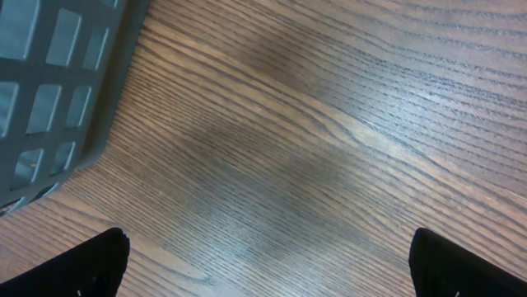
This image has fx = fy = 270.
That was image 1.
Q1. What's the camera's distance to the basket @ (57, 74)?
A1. 131 millimetres, roughly.

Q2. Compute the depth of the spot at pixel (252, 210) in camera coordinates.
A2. 203 millimetres, roughly.

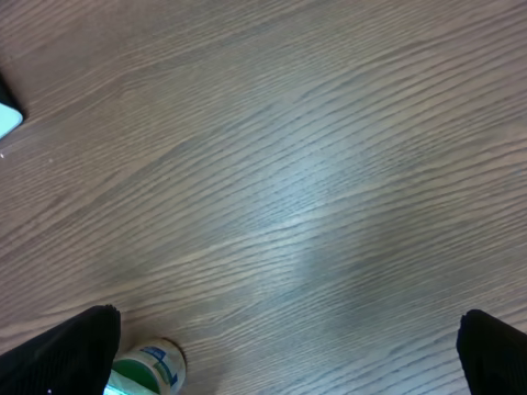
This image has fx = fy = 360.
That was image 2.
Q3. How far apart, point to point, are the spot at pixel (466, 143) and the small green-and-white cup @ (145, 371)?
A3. The distance is about 379 millimetres.

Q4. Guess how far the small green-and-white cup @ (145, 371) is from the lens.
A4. Maybe 332 millimetres.

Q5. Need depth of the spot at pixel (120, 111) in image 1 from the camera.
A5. The depth is 210 millimetres.

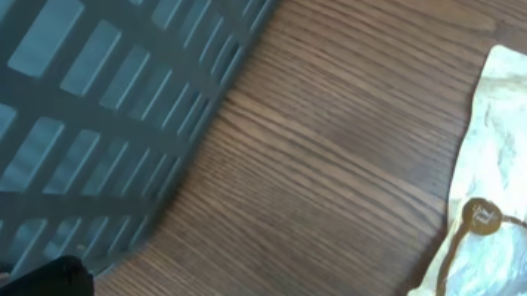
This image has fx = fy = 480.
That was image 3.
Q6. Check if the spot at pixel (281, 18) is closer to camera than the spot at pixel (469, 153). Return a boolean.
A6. False

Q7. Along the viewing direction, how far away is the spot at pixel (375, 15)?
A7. The depth is 311 millimetres.

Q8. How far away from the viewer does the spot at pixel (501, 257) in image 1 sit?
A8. Estimated at 178 millimetres.

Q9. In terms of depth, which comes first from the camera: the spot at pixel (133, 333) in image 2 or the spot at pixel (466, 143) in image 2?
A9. Pretty sure it's the spot at pixel (466, 143) in image 2.

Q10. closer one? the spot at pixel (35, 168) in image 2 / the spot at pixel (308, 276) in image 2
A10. The spot at pixel (308, 276) in image 2 is closest.

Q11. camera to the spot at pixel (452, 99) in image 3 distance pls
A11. Looks like 290 millimetres.

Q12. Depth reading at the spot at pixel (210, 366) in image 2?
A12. Depth: 390 millimetres.

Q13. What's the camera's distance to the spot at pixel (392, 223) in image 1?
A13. It's 187 millimetres away.

